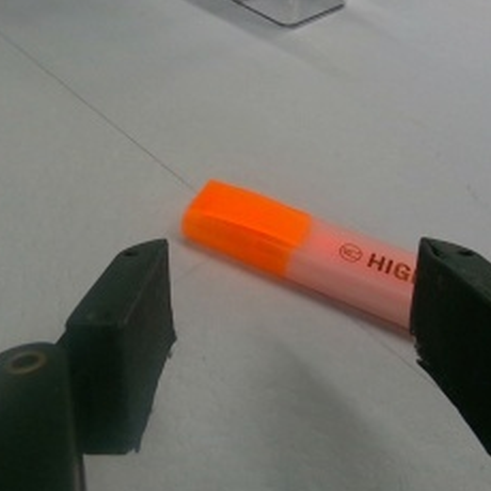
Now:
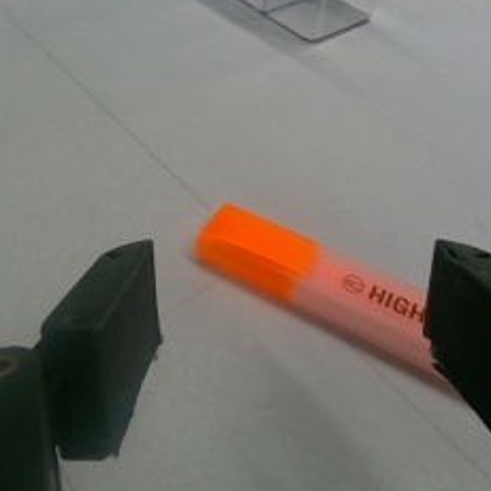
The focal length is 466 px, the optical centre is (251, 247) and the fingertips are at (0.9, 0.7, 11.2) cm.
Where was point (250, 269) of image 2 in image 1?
[241, 244]
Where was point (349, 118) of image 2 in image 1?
[331, 97]
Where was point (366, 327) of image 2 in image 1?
[366, 296]
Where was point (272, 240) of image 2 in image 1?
[262, 213]
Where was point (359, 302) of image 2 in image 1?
[358, 270]
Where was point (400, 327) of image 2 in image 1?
[402, 293]
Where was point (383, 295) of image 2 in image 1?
[382, 262]
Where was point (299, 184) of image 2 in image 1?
[286, 162]
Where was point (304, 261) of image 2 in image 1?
[297, 233]
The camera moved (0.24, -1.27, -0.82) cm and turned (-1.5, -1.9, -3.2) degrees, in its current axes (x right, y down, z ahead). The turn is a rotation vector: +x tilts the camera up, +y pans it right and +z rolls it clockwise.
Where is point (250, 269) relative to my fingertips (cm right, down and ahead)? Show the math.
In image 1: (241, 244)
Lens distortion: small
Corrected for the turn = (241, 244) rotated by (1.5, 1.9, 3.2) degrees = (257, 232)
Shift in y = 232 − 269 = -37 px
Pixels from centre = 232 − 247 = -15 px
Depth = (focal length × move down − pixels from centre × move ahead) ÷ shift = (466 × (-1.27) − (-15) × (-0.82)) ÷ (-37) = (-591.82 − 12.3) ÷ (-37) = -604.12 ÷ (-37) = 16.3 cm
Right of the camera = (x − centre x) × depth ÷ focal length = (250 − 251) × 16.3 ÷ 466 = 0.0 cm
Down from the camera = (y − centre y) × depth ÷ focal length = (269 − 247) × 16.3 ÷ 466 = 0.8 cm
Offset = (right, down, depth) − fingertips = (0.0, 0.8, 16.3) − (0.9, 0.7, 11.2) = (-0.9, 0.1, 5.1) cm
If I closed now, would that point be between the fingertips? no
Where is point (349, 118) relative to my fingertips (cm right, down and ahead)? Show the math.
In image 1: (331, 97)
Lens distortion: small
Corrected for the turn = (331, 97) rotated by (1.5, 1.9, 3.2) degrees = (357, 88)
Shift in y = 88 − 118 = -30 px
Pixels from centre = 88 − 247 = -159 px
Depth = (focal length × move down − pixels from centre × move ahead) ÷ shift = (466 × (-1.27) − (-159) × (-0.82)) ÷ (-30) = (-591.82 − 130.38) ÷ (-30) = -722.2 ÷ (-30) = 24.1 cm
Right of the camera = (x − centre x) × depth ÷ focal length = (349 − 251) × 24.1 ÷ 466 = 5.1 cm
Down from the camera = (y − centre y) × depth ÷ focal length = (118 − 247) × 24.1 ÷ 466 = -6.7 cm
Offset = (right, down, depth) − fingertips = (5.1, -6.7, 24.1) − (0.9, 0.7, 11.2) = (4.2, -7.4, 12.9) cm
If I closed now, would that point be between the fingertips? no
